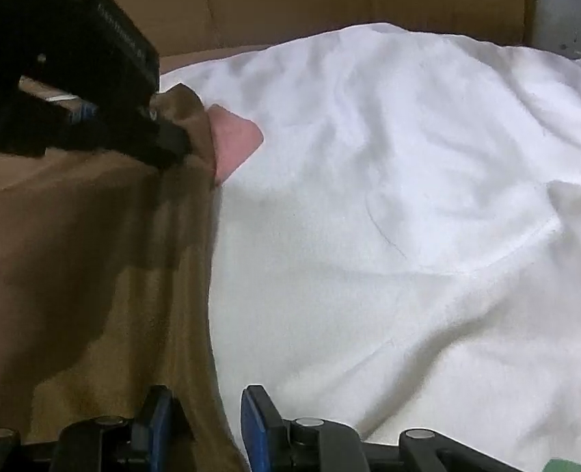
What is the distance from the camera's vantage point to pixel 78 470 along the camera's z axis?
6.8cm

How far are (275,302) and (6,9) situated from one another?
13.4cm

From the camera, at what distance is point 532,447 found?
0.13m

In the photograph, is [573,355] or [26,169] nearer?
[573,355]

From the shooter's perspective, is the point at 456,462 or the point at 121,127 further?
the point at 121,127

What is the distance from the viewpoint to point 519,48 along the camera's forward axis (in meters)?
0.29

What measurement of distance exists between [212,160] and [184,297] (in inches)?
3.29

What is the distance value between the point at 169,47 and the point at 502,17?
25.6cm

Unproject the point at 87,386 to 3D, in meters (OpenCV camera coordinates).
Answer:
(-0.070, 0.052, 0.161)

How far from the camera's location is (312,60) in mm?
284

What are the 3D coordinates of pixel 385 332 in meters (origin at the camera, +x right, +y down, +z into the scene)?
(0.032, 0.031, 0.164)

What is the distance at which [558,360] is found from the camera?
0.15 metres

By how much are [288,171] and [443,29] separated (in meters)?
0.18

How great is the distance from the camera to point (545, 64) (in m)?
0.27

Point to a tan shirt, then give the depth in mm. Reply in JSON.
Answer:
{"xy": [57, 254], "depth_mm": 203}

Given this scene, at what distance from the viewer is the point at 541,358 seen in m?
0.15

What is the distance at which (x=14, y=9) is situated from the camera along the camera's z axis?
124 mm

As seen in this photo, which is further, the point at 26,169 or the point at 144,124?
the point at 26,169
